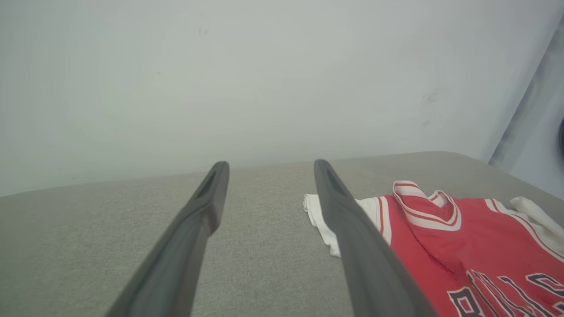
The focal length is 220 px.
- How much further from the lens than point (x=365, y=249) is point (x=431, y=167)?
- about 422 millimeters
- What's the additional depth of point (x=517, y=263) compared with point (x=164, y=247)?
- about 176 millimeters
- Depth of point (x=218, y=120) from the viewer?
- about 570 millimeters
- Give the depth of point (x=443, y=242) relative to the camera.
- about 256 millimeters
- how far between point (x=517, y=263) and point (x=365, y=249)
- about 331 millimeters
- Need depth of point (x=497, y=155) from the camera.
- about 997 millimeters
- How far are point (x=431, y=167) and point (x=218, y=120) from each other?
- about 528 millimeters
